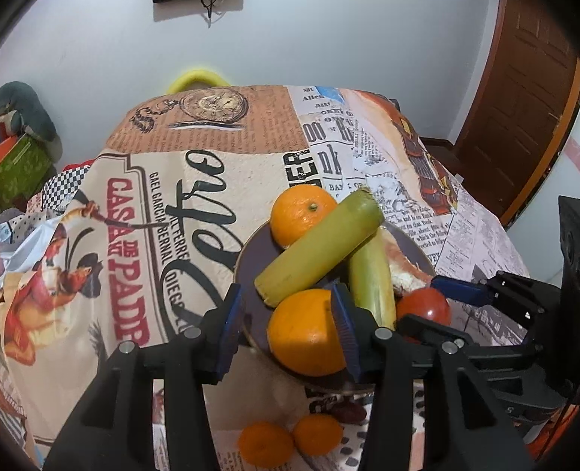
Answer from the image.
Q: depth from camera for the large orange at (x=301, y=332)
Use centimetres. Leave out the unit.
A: 12.6
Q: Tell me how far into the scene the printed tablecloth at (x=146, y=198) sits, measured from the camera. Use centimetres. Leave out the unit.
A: 24.7
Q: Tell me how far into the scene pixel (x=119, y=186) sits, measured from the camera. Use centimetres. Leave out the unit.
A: 23.7
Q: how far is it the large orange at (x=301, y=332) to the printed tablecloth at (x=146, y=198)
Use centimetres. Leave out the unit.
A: 24.6
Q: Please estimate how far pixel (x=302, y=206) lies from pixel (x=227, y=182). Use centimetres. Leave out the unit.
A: 13.3
